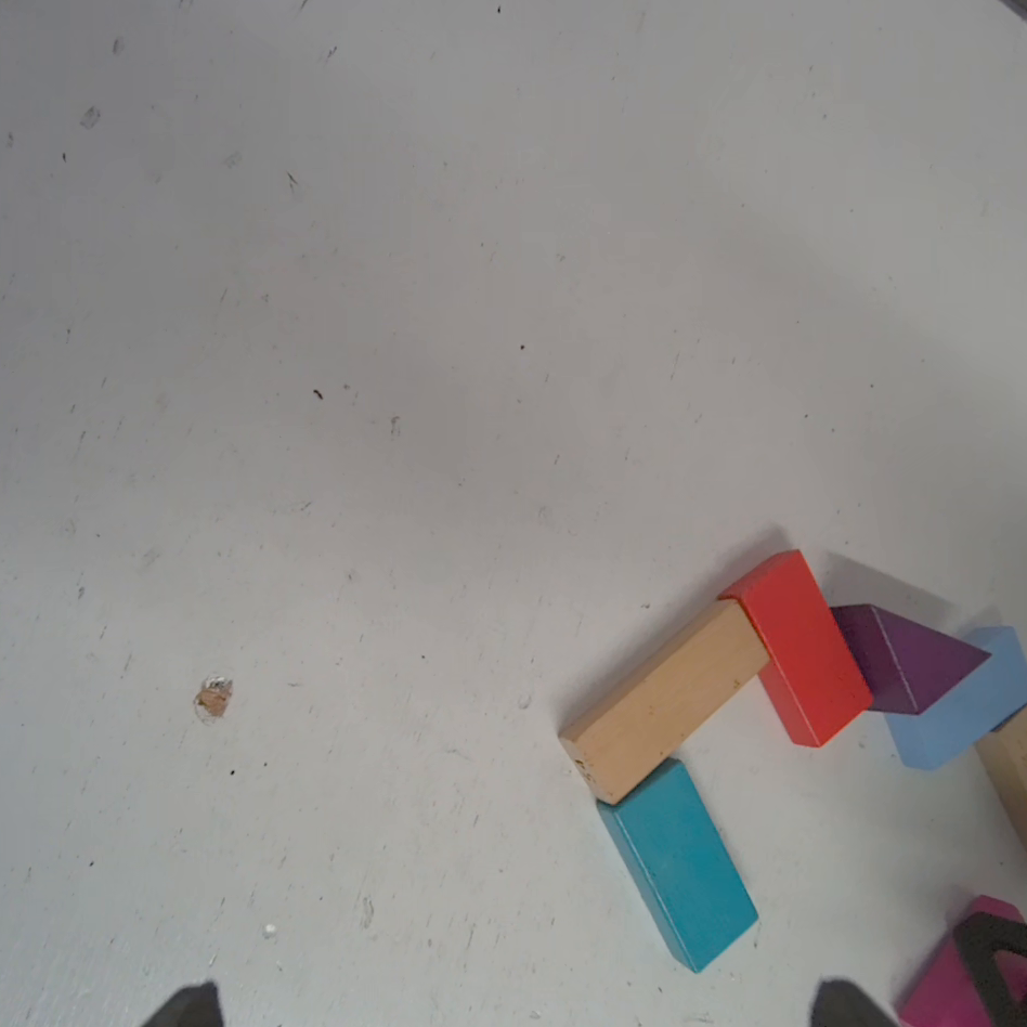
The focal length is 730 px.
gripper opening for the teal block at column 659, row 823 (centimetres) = 3.2
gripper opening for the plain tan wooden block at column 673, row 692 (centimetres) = 2.8
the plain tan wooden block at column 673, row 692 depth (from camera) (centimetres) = 24.3
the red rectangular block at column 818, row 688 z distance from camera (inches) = 10.1
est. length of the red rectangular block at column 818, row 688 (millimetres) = 62
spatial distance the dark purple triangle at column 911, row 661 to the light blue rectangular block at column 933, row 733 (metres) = 0.039
